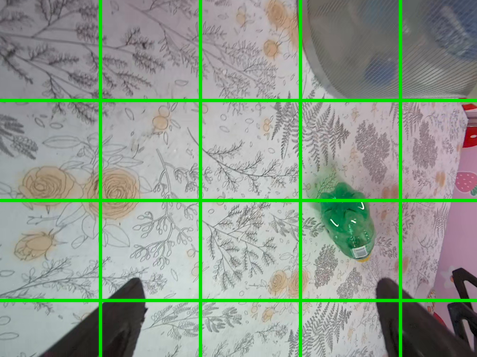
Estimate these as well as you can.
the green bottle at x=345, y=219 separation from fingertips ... 22 cm
